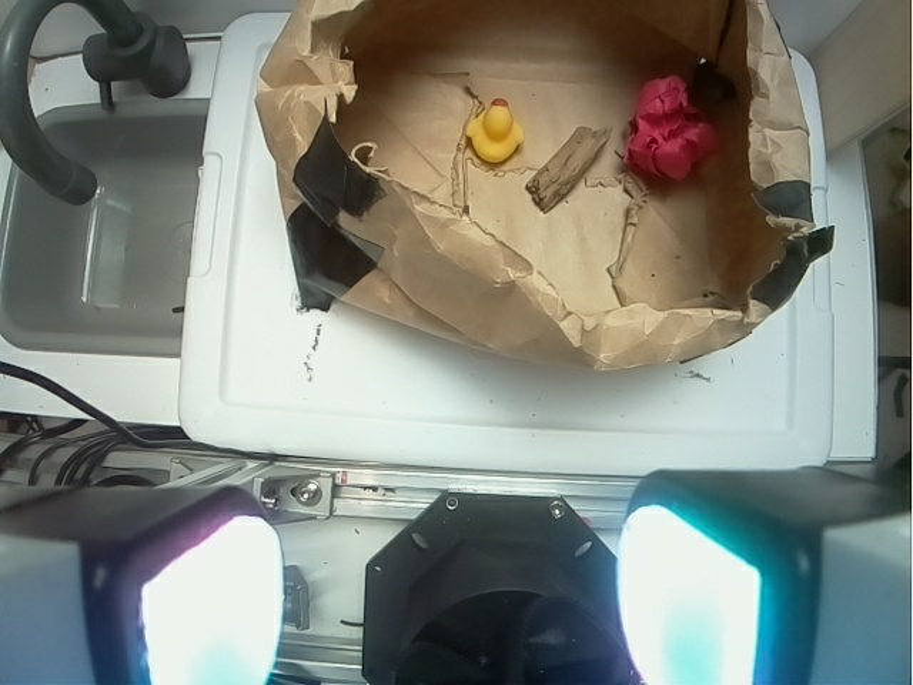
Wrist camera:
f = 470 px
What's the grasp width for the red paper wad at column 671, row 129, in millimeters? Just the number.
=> 48
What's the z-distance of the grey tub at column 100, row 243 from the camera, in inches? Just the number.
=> 13.9
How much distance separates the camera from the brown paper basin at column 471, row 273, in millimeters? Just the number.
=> 172
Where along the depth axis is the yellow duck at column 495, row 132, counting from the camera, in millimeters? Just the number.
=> 279
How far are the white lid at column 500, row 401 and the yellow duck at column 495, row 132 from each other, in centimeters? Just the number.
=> 16.2
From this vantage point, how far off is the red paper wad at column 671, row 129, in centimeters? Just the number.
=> 25.7
